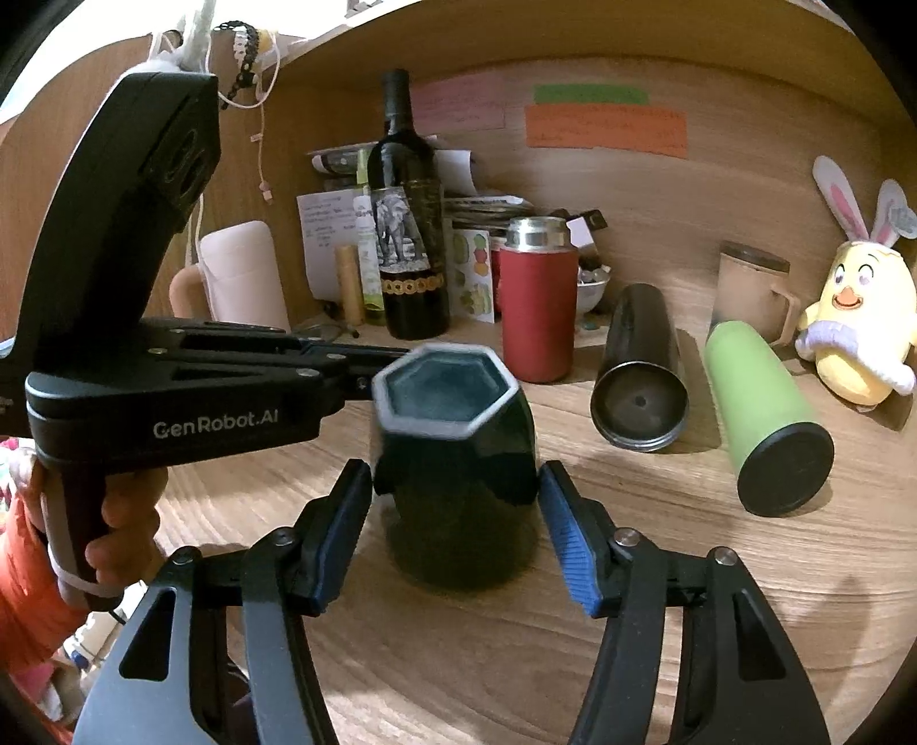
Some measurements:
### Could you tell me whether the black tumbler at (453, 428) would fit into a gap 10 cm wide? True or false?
True.

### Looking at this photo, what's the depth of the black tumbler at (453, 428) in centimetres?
9.8 cm.

